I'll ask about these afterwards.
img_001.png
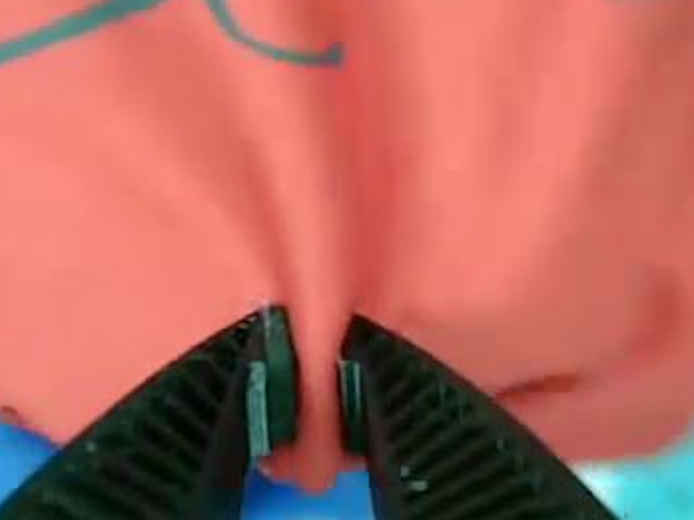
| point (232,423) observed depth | 11.0 cm. |
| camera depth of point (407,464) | 9.9 cm. |
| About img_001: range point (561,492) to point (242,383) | 4.3 cm. |
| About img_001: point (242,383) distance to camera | 11.7 cm. |
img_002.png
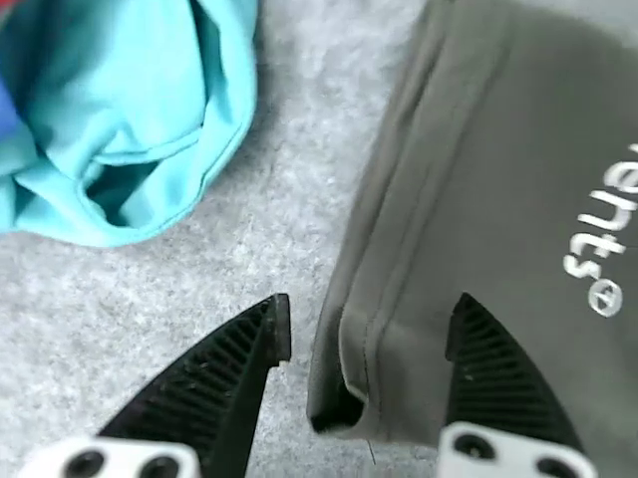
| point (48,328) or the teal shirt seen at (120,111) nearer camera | The teal shirt seen at (120,111). |
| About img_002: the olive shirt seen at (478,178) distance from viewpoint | 13.7 cm. |
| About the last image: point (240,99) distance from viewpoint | 12.1 cm. |
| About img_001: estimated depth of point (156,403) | 11.0 cm. |
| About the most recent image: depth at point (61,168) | 12.5 cm. |
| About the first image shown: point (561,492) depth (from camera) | 9.4 cm. |
